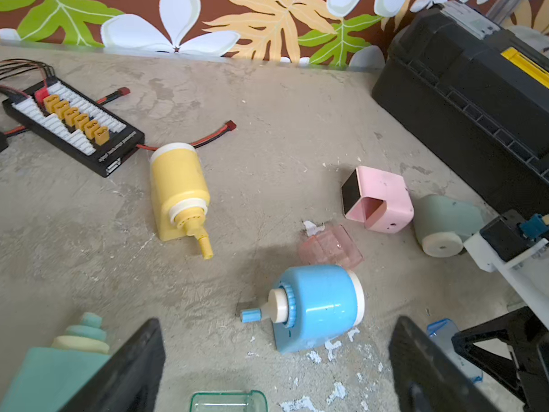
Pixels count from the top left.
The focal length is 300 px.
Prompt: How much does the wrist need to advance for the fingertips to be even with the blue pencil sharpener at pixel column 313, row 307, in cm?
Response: Approximately 10.9 cm

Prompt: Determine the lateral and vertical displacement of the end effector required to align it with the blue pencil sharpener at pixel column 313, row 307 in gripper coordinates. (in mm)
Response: Right: 26 mm; down: 123 mm

